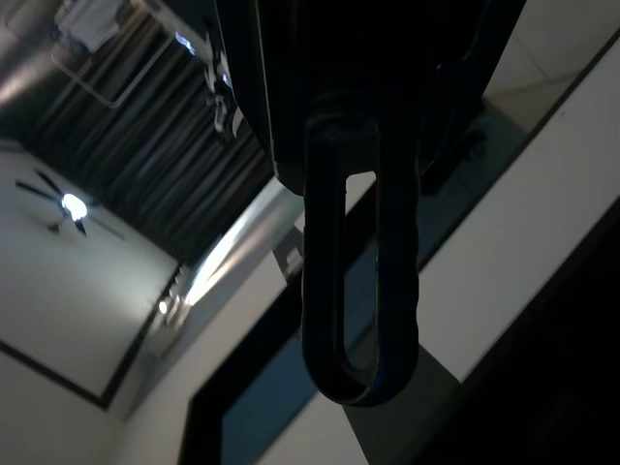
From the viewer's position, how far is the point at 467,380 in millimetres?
595

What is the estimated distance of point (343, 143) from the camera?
66mm

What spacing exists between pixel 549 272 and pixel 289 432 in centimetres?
65.1

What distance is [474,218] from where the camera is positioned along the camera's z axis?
85.5 centimetres

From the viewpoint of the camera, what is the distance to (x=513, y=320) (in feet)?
1.963

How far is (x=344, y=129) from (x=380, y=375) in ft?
0.135

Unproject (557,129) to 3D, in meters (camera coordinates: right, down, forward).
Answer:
(0.532, -0.237, 0.826)

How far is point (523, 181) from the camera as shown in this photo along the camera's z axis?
0.806 metres

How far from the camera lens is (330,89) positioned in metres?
0.063

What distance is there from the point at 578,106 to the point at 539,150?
12.5 centimetres

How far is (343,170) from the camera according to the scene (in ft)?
0.224

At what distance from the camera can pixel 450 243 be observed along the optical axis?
2.835 ft

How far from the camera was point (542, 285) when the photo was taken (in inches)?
23.52

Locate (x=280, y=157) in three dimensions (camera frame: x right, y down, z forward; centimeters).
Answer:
(-0.6, -1.6, 7.7)

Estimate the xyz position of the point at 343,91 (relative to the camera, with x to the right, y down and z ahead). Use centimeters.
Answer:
(0.5, -2.4, 6.2)
